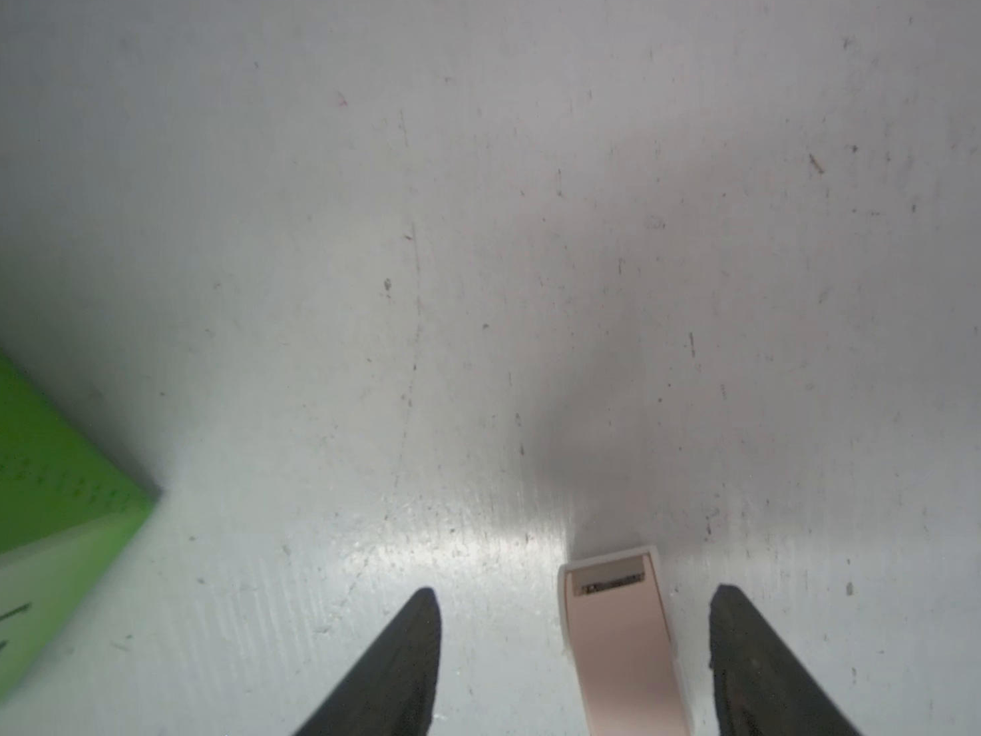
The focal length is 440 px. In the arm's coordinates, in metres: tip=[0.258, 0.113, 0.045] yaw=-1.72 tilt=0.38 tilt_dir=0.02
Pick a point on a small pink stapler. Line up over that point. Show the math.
Small pink stapler: pixel (623, 643)
Spot straight below the gripper: (574, 535)
Gap right in the image ≈ 0.013 m
Gap up in the image ≈ -0.018 m
Image right, in the arm's axes = (cos(yaw), sin(yaw)) = (cos(-1.72), sin(-1.72)) = (-0.149, -0.989)
Image up, in the arm's axes = (-sin(yaw), cos(yaw)) = (0.989, -0.149)
Move = gap right × image right + gap up × image up = 0.013 × (-0.149, -0.989) + (-0.018) × (0.989, -0.149) = (-0.020, -0.010) m
Goal = tip + move = (0.258, 0.113) + (-0.020, -0.010) = (0.238, 0.103) m
Length of the move = √((-0.020)² + (-0.010)²) = 0.022 m
Already lined up (within 0.02 m)? 0.022 ≥ 0.02, so no
